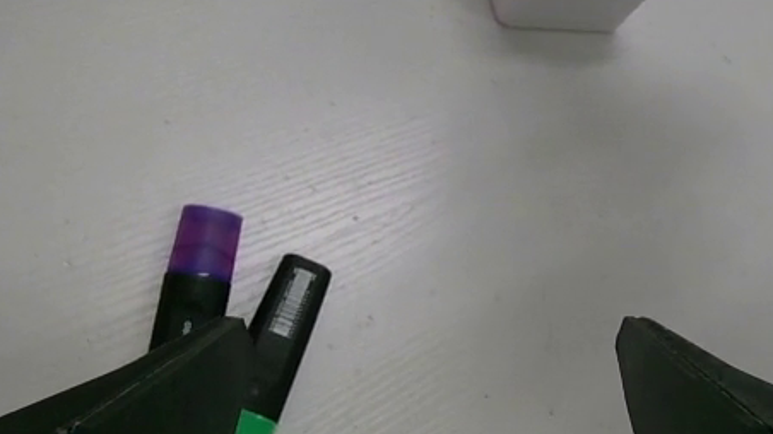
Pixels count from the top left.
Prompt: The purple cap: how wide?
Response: 2.4 cm

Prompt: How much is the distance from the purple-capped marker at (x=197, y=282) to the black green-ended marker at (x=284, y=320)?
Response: 3.9 cm

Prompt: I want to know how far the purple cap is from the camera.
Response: 28.6 cm

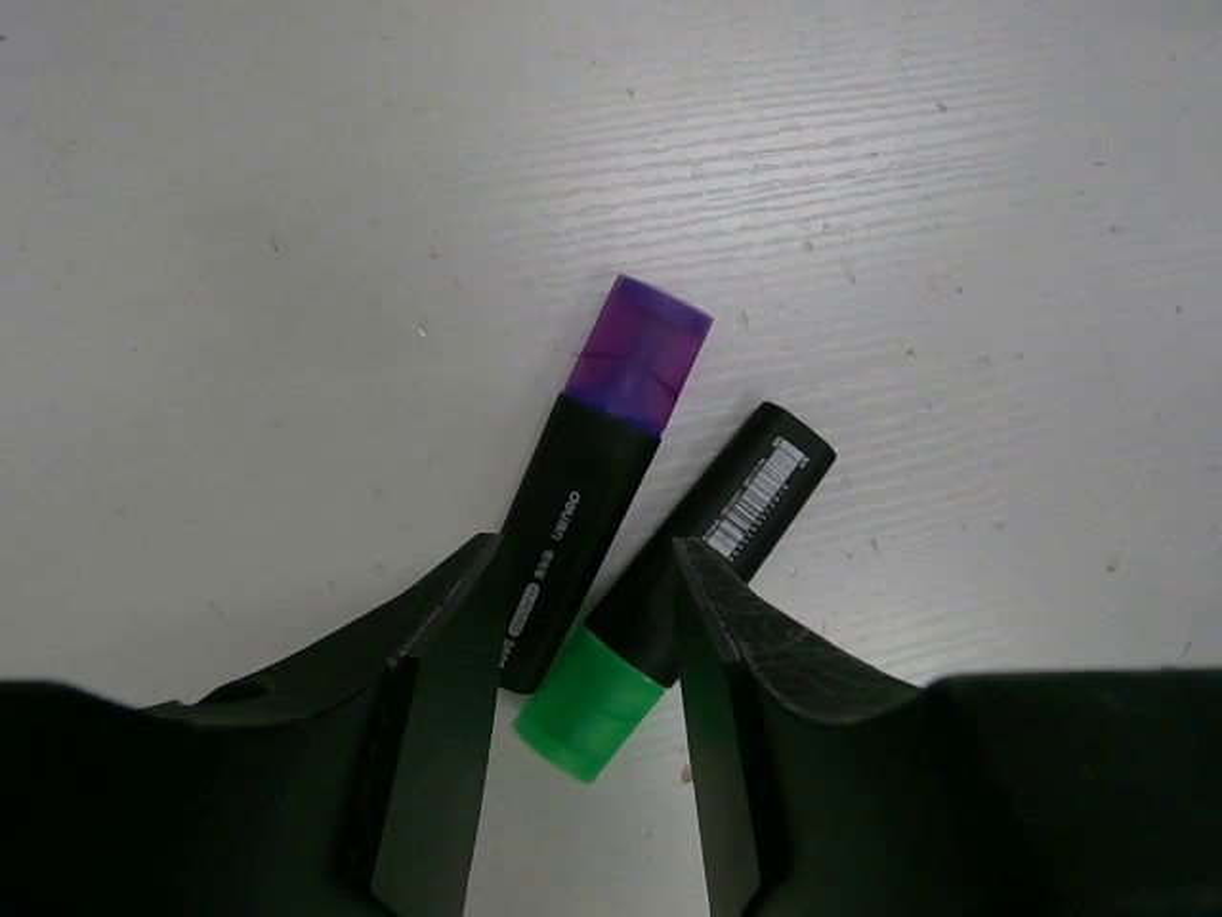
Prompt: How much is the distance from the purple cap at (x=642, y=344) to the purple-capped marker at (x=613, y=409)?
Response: 1.7 cm

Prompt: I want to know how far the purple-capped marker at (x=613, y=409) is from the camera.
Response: 17.6 cm

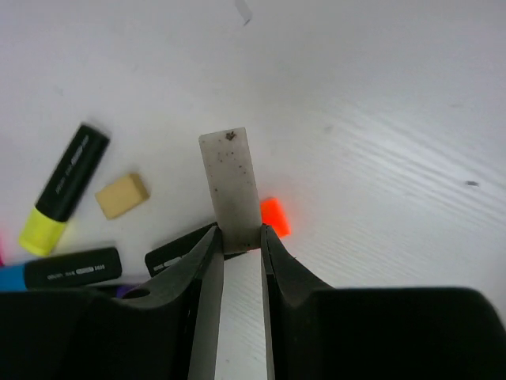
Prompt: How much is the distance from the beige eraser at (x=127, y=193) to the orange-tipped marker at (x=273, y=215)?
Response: 10.5 cm

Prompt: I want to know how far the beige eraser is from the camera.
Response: 22.2 cm

